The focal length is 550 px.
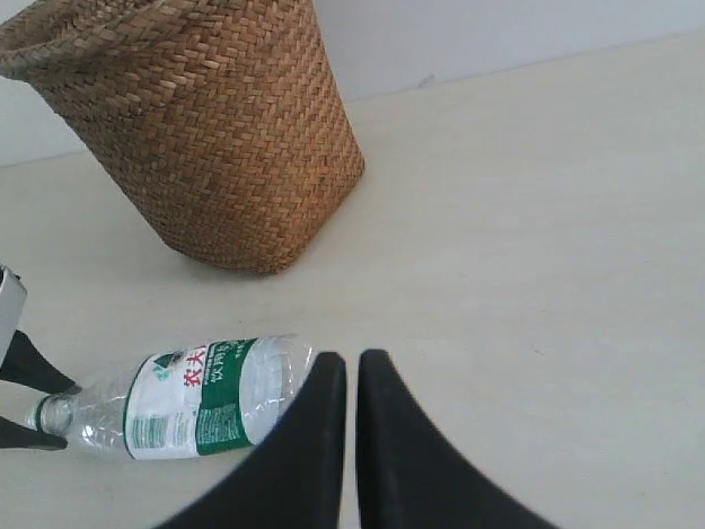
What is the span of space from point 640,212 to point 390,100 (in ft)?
1.104

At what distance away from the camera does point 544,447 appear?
320mm

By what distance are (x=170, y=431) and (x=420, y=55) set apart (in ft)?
1.515

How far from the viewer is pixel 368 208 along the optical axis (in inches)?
20.88

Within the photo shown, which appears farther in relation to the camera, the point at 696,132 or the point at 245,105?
the point at 696,132

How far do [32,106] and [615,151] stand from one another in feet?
2.644

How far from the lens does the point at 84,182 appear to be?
0.819m

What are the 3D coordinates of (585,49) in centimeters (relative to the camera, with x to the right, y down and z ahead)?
(24.0, -22.2, 56.8)

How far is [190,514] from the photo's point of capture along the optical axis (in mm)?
63

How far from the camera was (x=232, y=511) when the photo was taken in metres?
0.064

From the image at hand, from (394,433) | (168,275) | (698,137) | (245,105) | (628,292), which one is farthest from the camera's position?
(168,275)

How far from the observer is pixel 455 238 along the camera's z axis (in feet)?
1.508

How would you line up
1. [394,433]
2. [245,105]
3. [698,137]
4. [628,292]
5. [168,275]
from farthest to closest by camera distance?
1. [168,275]
2. [698,137]
3. [245,105]
4. [628,292]
5. [394,433]

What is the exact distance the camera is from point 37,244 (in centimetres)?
73.0

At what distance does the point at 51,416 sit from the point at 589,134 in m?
0.490

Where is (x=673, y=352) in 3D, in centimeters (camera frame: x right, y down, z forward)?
(18.8, 5.1, 33.0)

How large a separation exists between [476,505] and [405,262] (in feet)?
1.302

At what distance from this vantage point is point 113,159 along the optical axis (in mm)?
433

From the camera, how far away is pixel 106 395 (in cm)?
40.1

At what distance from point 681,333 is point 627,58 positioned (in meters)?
0.333

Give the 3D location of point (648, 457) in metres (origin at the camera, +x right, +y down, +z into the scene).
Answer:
(0.154, 0.100, 0.297)

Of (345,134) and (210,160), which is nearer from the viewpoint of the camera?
(210,160)

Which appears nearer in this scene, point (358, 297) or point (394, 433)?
point (394, 433)
